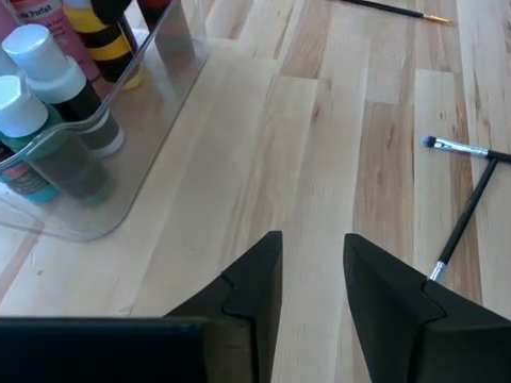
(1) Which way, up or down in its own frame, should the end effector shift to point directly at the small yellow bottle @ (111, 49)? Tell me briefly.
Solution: It's up in the gripper's frame.
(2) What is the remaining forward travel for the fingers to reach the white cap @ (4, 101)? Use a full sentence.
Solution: Depth-wise, along the approach, the white cap @ (4, 101) lies in front of the fingers by 3 inches.
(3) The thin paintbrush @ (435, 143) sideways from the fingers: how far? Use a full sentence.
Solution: To be in line with the thin paintbrush @ (435, 143), the fingertips should slide 4 inches to the right.
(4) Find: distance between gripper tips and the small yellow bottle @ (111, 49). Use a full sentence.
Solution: Distance from the claw tips to the small yellow bottle @ (111, 49) is estimated at 11 inches.
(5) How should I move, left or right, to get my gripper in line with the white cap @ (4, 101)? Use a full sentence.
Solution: From the hand's current position, the white cap @ (4, 101) is to the left.
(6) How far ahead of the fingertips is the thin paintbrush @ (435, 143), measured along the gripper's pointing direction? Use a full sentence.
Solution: The gripper's remaining advance to be level with the thin paintbrush @ (435, 143) is 7 inches.
